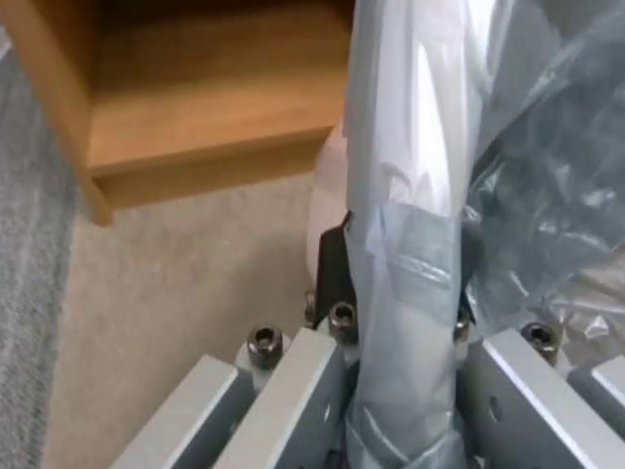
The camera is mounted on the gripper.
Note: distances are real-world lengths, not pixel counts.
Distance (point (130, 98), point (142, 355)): 22 centimetres.
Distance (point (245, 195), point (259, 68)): 12 centimetres.
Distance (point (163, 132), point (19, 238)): 19 centimetres.
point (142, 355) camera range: 41 centimetres.
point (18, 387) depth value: 39 centimetres.
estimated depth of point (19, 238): 47 centimetres.
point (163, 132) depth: 45 centimetres.
